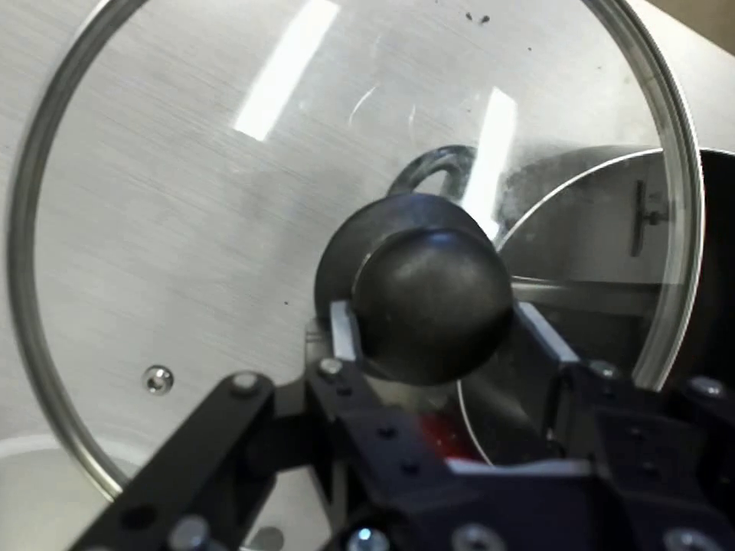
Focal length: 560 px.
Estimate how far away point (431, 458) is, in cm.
9.0
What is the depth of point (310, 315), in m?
0.438
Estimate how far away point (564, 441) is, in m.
0.128
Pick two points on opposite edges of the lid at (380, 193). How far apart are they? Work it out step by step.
Actual size ≈ 25.2 cm
Endpoints: (8, 268), (691, 131)
Size in the image = √((691 − 8)² + (268 − 131)²) = 697 px
